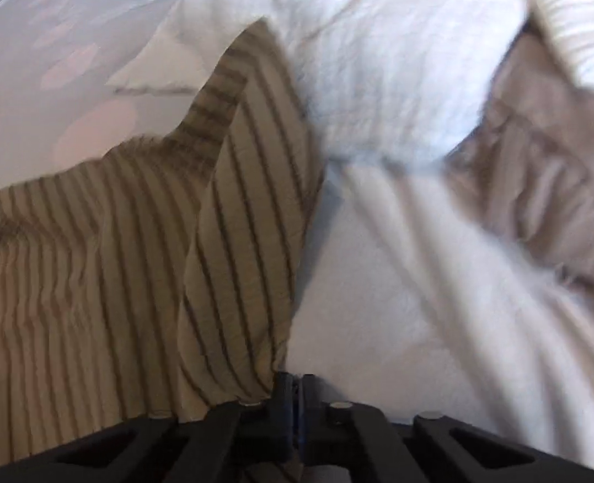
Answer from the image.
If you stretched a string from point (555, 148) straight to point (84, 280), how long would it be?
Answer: 22.8 centimetres.
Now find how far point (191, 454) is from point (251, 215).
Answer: 10.9 centimetres.
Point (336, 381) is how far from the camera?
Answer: 16.5 centimetres.
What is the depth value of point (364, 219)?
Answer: 19.7 centimetres.
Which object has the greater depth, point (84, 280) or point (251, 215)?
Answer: Point (84, 280).
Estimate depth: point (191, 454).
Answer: 6.7 centimetres.
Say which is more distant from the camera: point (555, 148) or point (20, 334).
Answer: Point (20, 334).
